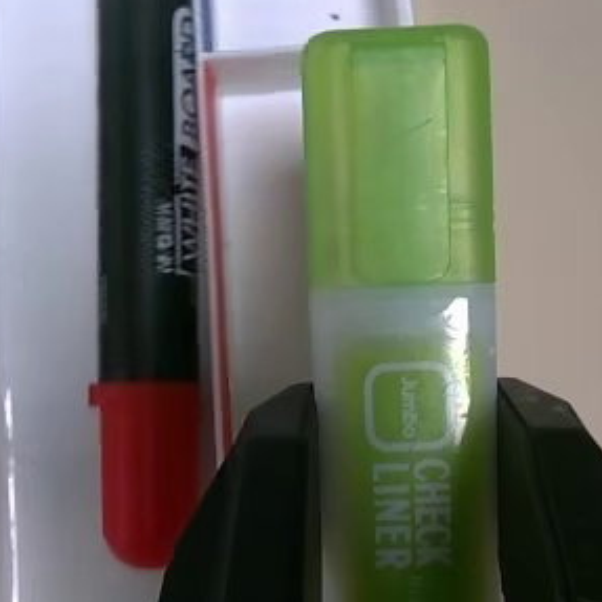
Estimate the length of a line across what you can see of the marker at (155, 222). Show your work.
Physical size ≈ 1.8 cm
Endpoints: (99, 222), (200, 222)
Size in pixels = 200 − 99 = 101 px
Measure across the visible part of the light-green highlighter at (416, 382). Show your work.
Physical size ≈ 2.4 cm
Endpoints: (316, 386), (496, 380)
Size in pixels = √((496 − 316)² + (386 − 380)²) = 180 px
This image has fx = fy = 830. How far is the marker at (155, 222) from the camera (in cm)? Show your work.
Distance = focal length × physical size / size in pixels = 830 × 1.8 / 101 = 14.8 cm
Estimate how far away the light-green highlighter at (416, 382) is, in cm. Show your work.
Distance = focal length × physical size / size in pixels = 830 × 2.4 / 180 = 11.1 cm
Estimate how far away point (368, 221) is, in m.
0.106
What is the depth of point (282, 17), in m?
0.166
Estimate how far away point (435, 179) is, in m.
0.106
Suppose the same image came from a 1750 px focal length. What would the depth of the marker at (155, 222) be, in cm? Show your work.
Distance = focal length × physical size / size in pixels = 1750 × 1.8 / 101 = 31.2 cm
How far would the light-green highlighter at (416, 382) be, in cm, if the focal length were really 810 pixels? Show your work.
Distance = focal length × physical size / size in pixels = 810 × 2.4 / 180 = 10.8 cm
